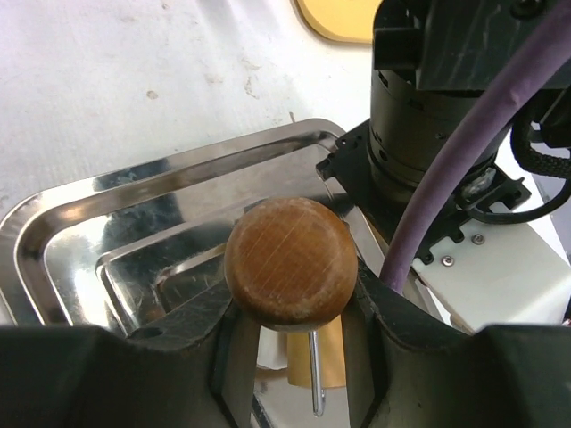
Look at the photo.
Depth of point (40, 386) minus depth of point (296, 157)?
-0.278 meters

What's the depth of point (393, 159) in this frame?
0.162 meters

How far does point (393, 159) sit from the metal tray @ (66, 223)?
0.176 meters

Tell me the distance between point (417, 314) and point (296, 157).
0.235 meters

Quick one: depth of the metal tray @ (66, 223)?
0.217 meters

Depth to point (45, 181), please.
0.218 meters

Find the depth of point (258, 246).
0.088 meters

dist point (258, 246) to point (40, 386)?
0.058 meters

